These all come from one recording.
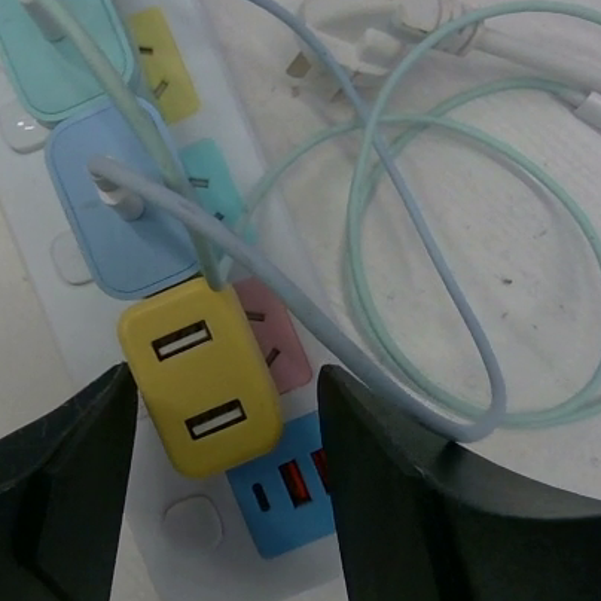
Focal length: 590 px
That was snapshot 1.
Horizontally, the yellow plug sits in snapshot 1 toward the left.
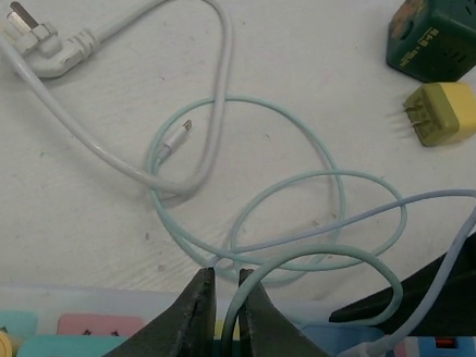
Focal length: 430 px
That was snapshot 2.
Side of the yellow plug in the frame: right.
